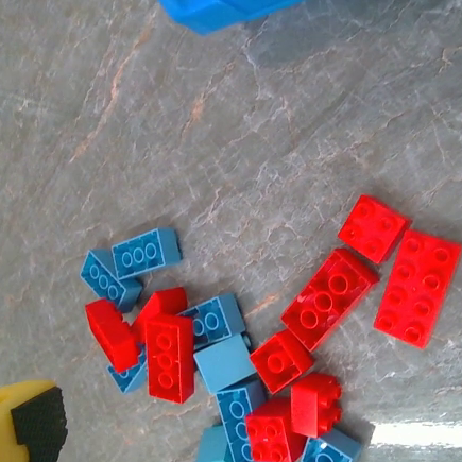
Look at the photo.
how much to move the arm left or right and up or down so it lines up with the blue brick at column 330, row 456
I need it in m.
right 0.044, then down 0.171

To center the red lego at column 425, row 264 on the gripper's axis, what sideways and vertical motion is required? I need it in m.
right 0.092, then down 0.042

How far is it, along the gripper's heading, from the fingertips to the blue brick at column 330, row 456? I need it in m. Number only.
0.113

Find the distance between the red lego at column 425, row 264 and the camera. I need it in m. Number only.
0.235

